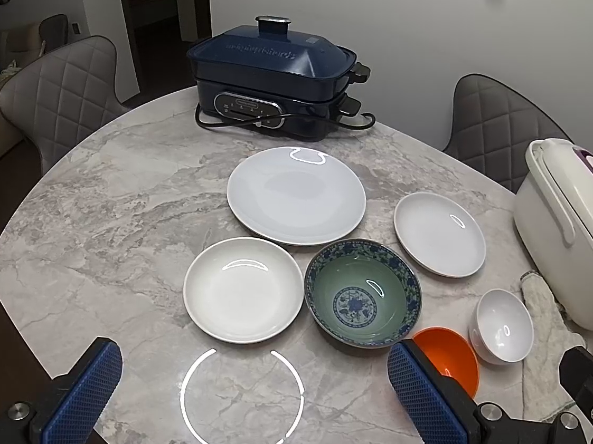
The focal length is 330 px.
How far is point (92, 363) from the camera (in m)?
0.088
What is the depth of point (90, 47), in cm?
88.1
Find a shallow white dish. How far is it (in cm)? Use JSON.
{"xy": [243, 289], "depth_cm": 43.4}
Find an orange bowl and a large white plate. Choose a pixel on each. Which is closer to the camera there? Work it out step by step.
Orange bowl: at (454, 360), depth ~ 33.7 cm
Large white plate: at (296, 196), depth ~ 52.1 cm
Depths: 33.7 < 52.1
Closer to the camera: orange bowl
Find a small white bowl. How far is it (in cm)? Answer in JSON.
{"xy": [505, 326], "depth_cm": 37.0}
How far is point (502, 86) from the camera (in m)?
0.647
